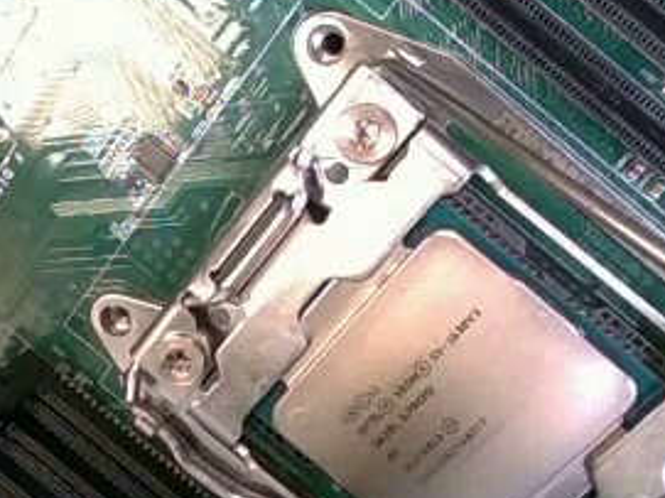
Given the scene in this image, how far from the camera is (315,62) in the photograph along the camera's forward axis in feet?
0.467

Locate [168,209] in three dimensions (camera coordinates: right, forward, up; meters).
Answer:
(-0.026, 0.152, 0.006)

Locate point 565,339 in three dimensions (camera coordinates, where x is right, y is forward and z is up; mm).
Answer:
(32, 139, -13)

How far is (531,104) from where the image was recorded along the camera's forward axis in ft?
0.455

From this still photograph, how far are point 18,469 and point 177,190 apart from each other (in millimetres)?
60

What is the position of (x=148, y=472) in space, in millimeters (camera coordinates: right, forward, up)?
(-32, 163, -39)

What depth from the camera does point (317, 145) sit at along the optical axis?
141mm

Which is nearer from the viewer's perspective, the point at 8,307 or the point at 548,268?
the point at 548,268

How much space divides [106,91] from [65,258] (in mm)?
29

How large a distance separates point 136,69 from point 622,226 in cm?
7.4

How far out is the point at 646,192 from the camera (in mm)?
138

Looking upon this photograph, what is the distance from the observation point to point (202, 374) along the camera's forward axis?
152 millimetres

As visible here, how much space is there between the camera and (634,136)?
0.448ft

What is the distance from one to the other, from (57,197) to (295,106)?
4.2 centimetres

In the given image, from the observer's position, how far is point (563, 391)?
14.1 cm

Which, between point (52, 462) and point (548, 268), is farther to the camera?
point (52, 462)

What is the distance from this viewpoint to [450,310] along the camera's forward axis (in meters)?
0.140

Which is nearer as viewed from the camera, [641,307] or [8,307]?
[641,307]

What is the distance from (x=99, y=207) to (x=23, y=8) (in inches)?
1.29

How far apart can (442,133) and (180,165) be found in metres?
0.041

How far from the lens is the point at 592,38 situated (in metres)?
0.134
